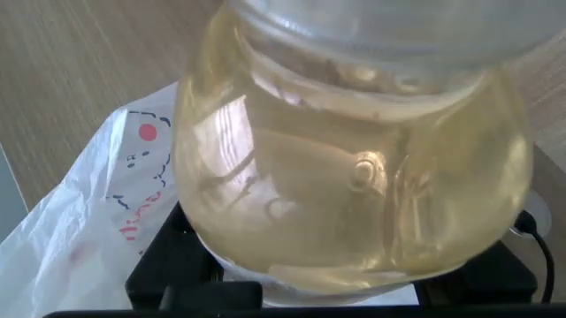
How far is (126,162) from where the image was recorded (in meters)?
0.183

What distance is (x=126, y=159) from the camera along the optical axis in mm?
182

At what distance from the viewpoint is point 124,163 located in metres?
0.182

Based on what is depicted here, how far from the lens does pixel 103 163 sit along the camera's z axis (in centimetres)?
17.8
